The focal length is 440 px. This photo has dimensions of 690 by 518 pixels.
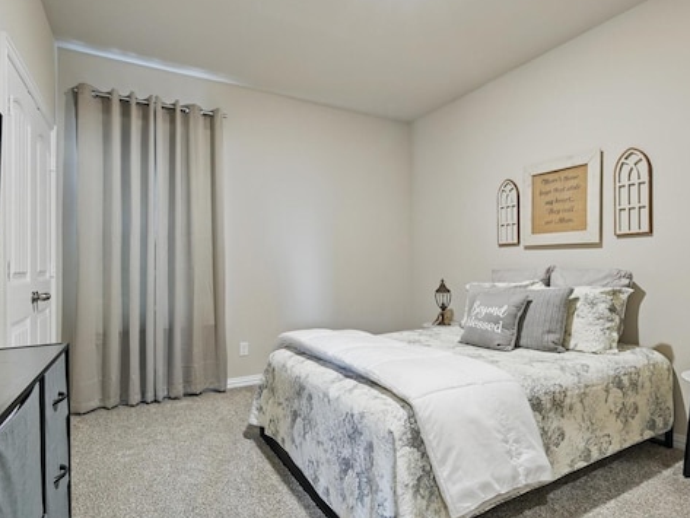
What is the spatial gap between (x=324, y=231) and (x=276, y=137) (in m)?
0.96

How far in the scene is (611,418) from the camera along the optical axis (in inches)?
81.9

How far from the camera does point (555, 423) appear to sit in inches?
73.2

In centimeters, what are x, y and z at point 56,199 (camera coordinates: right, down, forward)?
(-200, -42, 325)

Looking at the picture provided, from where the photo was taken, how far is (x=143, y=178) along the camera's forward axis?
3.54 meters

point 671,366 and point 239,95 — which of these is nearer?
point 671,366

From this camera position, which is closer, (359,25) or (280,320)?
(359,25)

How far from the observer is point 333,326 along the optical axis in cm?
432

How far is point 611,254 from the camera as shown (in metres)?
2.74

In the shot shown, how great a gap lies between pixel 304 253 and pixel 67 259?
1.83m

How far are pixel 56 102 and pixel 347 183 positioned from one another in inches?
93.6

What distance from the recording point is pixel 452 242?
4132 millimetres

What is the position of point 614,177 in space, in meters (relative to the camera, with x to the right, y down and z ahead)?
(1.74, -0.53, 2.71)

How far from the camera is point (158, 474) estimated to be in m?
2.33

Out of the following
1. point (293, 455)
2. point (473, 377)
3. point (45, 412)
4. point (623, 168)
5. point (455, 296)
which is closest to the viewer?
point (45, 412)

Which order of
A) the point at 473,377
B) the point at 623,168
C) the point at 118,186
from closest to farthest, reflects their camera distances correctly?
the point at 473,377, the point at 623,168, the point at 118,186

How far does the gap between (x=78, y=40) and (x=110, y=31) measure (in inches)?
12.4

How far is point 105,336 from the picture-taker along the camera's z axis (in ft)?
11.1

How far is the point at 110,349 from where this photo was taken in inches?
133

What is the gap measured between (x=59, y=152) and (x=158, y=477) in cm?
239

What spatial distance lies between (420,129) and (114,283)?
3.19m

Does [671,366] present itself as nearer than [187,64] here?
Yes

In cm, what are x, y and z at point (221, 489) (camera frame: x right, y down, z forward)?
(-59, 110, 214)
